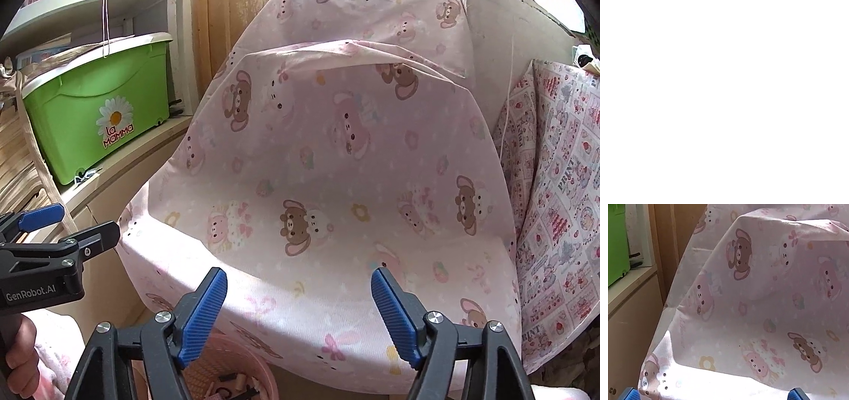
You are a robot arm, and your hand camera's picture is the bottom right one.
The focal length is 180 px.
Depth comparison between the pink bear-print cloth at 786,318 and the white cabinet at 619,332: which is farther? Answer: the white cabinet
Depth comparison between pixel 836,319 and pixel 788,382: which is farther? Answer: pixel 836,319
Depth comparison between pixel 742,387 and pixel 797,366: which is farther? Answer: pixel 797,366
Depth comparison between pixel 848,260 and pixel 633,318: which is farther? Answer: pixel 633,318
Where along the depth axis is pixel 796,321, counting from the camera? Measure in mm. A rough figure will do. Answer: 341 mm
Can you estimate how far the white cabinet at 619,332 is from the pink bear-print cloth at 786,318? Measure in mm. A rough figure will do. Answer: 431 mm
